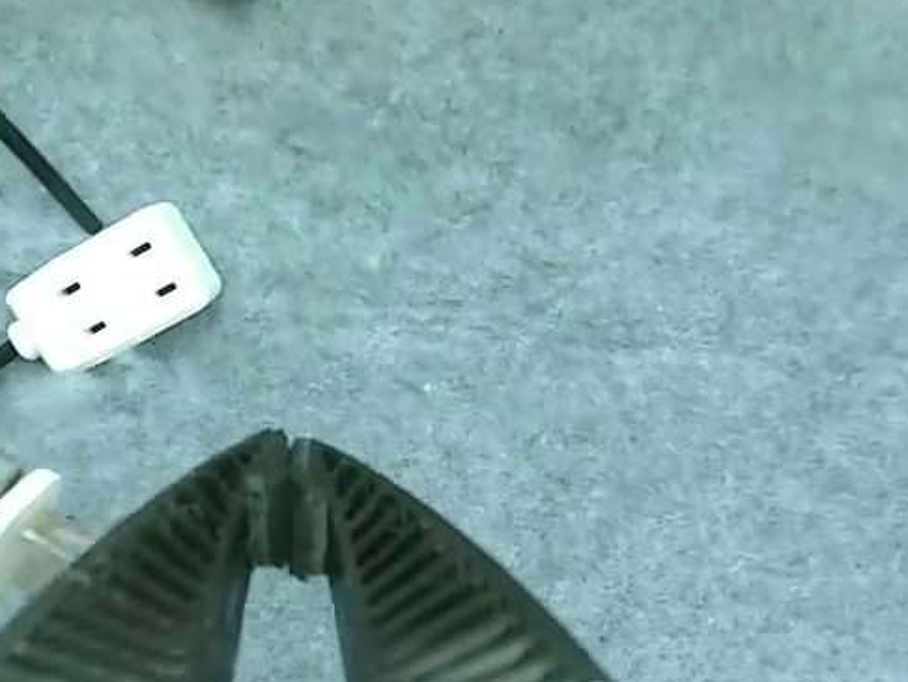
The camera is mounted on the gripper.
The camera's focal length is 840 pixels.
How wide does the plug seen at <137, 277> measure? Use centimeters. approximately 2.9 cm
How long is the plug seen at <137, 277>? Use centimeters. approximately 5.8 cm
